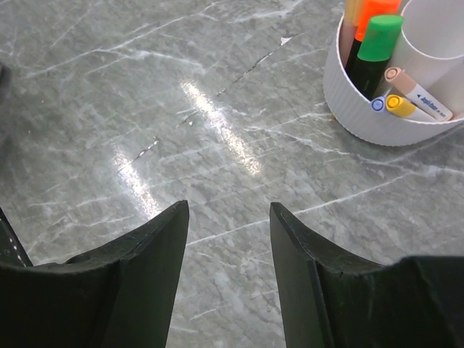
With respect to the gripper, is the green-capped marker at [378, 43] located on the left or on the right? right
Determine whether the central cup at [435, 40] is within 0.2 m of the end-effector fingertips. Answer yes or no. No.
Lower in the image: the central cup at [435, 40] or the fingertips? The fingertips.
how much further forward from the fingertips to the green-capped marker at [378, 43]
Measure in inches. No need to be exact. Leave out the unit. 6
